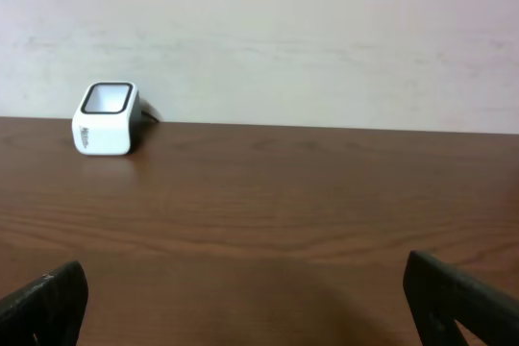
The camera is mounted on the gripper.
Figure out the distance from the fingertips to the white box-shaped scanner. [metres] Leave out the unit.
0.45

